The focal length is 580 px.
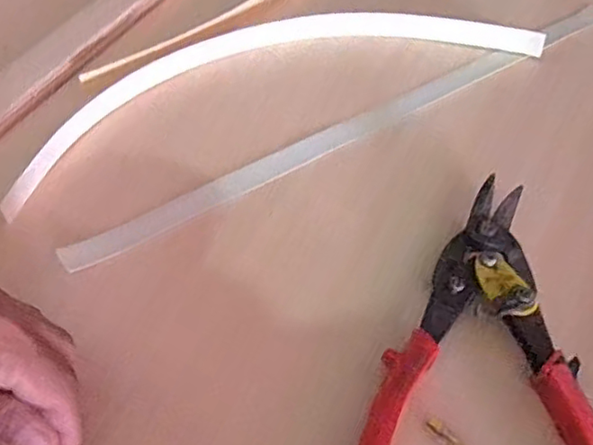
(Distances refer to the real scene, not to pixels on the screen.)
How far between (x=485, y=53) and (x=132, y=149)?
1.052 feet

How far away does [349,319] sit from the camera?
367 mm

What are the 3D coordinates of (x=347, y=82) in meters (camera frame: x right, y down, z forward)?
(0.043, -0.119, 0.501)

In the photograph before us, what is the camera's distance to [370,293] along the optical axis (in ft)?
1.243

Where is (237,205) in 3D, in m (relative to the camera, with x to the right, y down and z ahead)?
(-0.043, -0.012, 0.418)

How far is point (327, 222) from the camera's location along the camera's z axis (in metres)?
0.415

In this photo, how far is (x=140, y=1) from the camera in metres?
0.559

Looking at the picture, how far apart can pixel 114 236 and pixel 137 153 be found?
0.079 meters

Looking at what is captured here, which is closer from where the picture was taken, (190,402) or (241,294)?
(190,402)

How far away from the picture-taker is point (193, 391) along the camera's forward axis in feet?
1.111

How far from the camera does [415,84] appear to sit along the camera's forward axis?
0.505m

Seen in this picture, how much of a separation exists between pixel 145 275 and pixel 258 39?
24.6 centimetres

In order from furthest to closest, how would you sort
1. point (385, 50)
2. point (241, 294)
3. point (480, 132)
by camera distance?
point (385, 50), point (480, 132), point (241, 294)

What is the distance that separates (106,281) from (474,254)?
23.6 centimetres

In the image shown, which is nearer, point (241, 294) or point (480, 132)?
point (241, 294)

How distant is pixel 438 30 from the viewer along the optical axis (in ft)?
1.783

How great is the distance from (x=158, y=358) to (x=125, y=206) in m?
0.125

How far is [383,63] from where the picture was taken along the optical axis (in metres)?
0.516

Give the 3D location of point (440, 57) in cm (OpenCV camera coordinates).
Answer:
(12.6, -14.5, 52.6)

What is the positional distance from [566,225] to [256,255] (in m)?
0.219

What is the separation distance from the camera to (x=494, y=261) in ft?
1.200

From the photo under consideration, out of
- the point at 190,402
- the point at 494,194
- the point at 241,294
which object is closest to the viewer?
the point at 190,402

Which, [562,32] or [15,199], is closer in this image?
[15,199]
